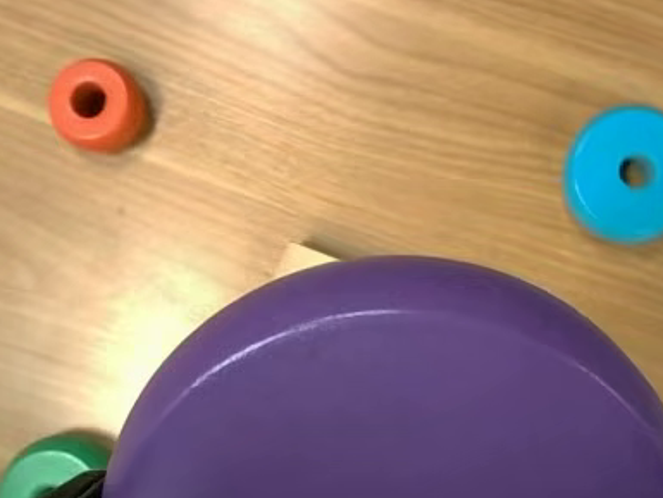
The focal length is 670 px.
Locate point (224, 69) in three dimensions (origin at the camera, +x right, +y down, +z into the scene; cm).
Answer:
(-5.2, -8.8, 33.6)

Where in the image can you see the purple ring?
[229, 443]

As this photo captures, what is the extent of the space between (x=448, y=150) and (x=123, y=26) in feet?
0.566

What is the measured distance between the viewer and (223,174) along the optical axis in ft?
1.094

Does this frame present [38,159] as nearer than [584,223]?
No

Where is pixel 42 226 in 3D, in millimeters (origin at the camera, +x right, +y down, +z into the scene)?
(-141, -11, 343)

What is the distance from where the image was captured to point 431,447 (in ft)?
0.247

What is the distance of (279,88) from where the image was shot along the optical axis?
333 millimetres

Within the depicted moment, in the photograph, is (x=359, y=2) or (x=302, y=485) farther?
(x=359, y=2)

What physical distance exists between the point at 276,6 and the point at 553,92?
142 mm

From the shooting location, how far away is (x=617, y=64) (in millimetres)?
313

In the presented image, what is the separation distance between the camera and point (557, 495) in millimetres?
75

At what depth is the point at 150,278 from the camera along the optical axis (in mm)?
335

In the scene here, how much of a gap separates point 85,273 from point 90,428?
0.247 feet

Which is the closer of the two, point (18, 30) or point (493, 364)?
point (493, 364)

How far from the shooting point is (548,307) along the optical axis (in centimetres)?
7.8

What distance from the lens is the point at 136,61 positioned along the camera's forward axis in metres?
0.342

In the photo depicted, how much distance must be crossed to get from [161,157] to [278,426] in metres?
0.280
